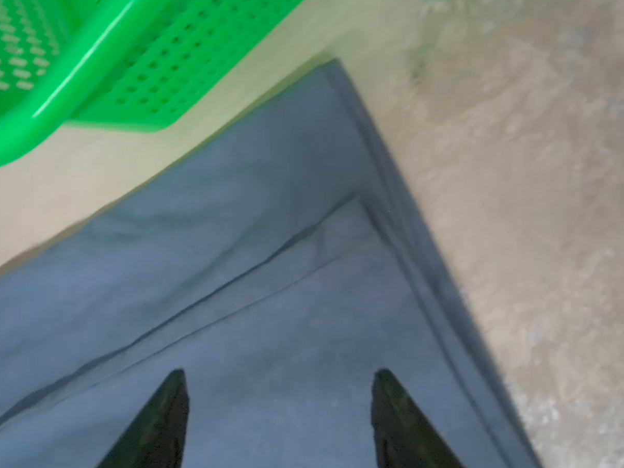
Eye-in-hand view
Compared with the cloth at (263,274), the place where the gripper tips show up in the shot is lower.
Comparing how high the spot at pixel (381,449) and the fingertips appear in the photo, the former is lower.
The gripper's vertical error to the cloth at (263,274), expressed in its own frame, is 25 millimetres down.
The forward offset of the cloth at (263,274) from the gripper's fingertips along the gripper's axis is 83 millimetres.
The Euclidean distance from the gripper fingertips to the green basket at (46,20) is 245 millimetres.
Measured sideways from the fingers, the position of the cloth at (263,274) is 7 millimetres left.
